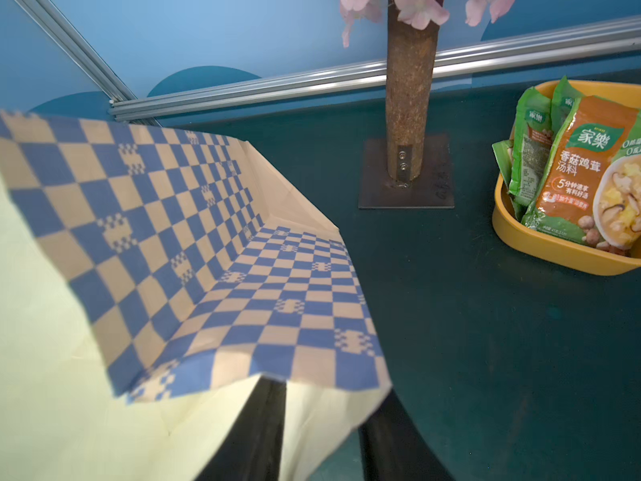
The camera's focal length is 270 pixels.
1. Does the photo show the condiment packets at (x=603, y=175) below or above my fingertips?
above
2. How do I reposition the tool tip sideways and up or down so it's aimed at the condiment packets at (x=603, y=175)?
12.2 in right, 0.1 in up
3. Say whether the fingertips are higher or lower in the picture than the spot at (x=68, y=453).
higher
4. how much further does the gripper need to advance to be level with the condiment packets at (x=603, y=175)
~8.8 in
